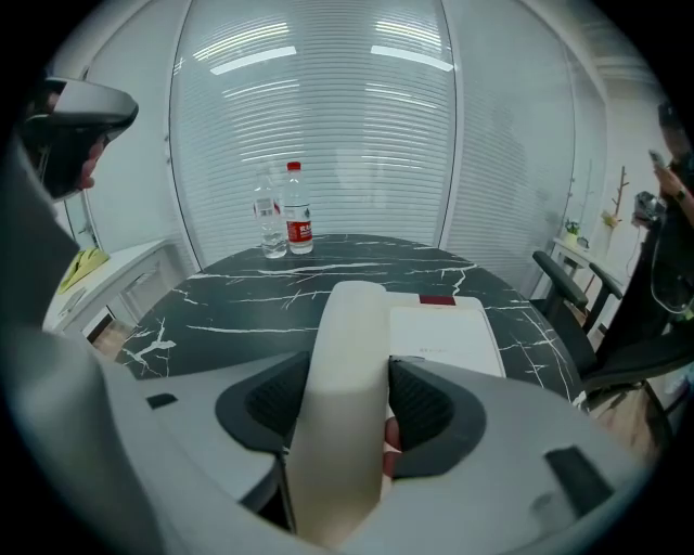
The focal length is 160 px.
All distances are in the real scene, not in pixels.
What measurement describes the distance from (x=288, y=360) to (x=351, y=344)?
0.04 metres

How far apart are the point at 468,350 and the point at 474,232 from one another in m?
0.72

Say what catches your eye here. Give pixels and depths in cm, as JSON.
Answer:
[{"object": "handset", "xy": [349, 326], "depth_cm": 11.5}]

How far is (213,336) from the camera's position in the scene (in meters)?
0.18

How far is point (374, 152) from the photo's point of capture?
1.501 ft

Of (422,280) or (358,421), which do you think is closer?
(358,421)

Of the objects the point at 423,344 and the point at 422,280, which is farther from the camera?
the point at 422,280

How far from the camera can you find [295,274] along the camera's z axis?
32.7 centimetres

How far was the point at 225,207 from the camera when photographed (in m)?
0.51

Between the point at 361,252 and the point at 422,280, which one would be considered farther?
the point at 361,252

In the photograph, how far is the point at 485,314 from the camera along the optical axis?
13.2cm

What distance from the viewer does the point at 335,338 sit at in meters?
0.11

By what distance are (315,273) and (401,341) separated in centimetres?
24.6

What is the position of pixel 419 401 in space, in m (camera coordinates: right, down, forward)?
(0.036, 0.065, 0.067)

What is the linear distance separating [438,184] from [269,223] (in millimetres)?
583

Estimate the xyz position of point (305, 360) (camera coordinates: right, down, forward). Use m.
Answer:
(-0.028, 0.057, 0.099)

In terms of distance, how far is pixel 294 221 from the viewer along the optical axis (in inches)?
14.60

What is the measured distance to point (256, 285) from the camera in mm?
292
